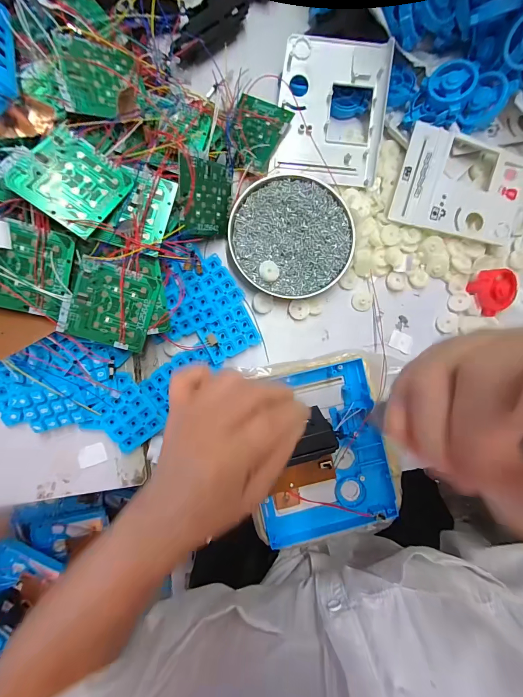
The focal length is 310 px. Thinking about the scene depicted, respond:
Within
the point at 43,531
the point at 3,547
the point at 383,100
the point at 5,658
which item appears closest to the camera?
the point at 5,658

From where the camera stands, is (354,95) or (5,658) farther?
(354,95)

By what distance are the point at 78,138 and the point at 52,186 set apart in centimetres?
5.1

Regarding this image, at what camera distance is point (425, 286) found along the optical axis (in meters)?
0.365

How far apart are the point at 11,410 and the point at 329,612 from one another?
33.7cm

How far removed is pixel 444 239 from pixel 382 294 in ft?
0.327

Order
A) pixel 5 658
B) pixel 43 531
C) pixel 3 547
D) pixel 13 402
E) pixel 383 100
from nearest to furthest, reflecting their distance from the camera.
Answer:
pixel 5 658
pixel 13 402
pixel 383 100
pixel 3 547
pixel 43 531

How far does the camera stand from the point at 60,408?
0.977ft

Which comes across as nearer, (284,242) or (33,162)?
(33,162)

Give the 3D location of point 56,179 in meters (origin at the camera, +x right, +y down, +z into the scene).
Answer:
(-0.163, -0.135, 0.243)

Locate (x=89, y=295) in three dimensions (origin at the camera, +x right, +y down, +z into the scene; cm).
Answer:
(-15.3, -4.7, 27.2)

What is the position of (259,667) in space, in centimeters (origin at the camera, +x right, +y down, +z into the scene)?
(-0.1, 23.6, 22.7)

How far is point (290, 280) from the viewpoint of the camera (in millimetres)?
346

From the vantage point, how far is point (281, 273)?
13.62 inches

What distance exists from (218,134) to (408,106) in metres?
0.230

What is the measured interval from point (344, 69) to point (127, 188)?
271mm

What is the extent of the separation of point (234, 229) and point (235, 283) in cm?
5.8

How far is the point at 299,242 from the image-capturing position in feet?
1.136

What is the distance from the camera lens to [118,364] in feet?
1.054

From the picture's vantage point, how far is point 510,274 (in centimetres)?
35.9

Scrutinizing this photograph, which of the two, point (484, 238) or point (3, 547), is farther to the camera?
point (3, 547)

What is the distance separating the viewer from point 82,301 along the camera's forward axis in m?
0.273

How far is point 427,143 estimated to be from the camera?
1.133ft
